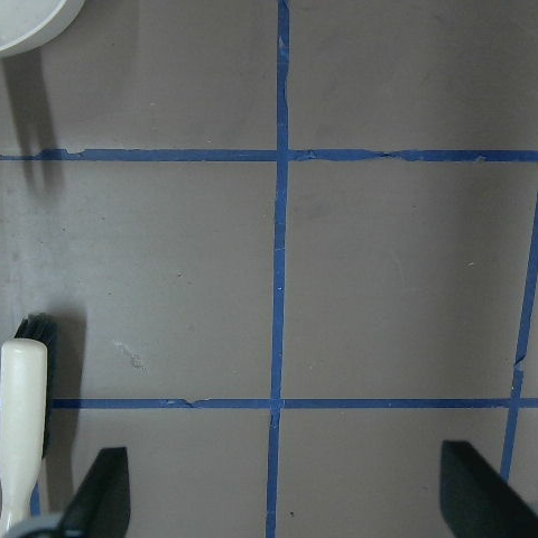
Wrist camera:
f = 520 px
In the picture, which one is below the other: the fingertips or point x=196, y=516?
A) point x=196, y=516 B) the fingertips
A
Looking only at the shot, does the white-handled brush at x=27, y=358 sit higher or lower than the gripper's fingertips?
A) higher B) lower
A
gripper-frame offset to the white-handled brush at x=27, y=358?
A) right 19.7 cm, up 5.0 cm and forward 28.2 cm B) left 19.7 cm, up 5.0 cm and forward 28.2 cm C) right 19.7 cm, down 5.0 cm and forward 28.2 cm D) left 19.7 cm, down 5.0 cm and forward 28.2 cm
D
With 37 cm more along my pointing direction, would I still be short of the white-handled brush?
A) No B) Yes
A
